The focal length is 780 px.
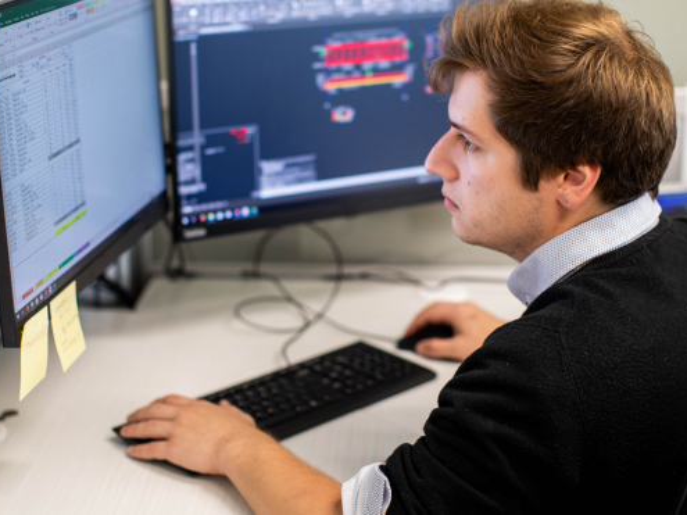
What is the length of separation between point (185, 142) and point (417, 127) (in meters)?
0.39

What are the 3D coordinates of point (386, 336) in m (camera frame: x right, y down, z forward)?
(0.07, 0.13, 1.24)

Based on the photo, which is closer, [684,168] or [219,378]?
[219,378]

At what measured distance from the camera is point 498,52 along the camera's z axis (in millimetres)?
820

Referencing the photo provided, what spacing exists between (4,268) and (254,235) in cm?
77

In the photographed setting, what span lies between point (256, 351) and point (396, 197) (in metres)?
0.37

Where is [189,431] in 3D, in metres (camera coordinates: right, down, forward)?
(-0.18, 0.20, 0.90)

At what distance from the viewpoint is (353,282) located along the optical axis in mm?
1452

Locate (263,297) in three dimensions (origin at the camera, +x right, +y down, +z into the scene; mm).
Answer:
(-142, 71, 1384)

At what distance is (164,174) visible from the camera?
1.23 m

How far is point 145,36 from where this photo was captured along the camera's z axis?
1123 millimetres

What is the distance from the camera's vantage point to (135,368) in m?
1.13

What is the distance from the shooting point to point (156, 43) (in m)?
1.17

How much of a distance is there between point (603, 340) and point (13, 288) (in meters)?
0.58

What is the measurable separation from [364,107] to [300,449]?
590 mm

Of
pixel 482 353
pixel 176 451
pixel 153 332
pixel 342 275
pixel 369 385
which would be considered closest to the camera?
pixel 482 353

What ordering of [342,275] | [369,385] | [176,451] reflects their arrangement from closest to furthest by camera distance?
[176,451] < [369,385] < [342,275]

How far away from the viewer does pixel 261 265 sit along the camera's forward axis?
5.01 feet

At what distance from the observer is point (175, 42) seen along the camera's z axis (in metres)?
1.13

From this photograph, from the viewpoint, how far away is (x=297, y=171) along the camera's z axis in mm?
1261

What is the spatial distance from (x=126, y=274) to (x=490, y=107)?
29.6 inches
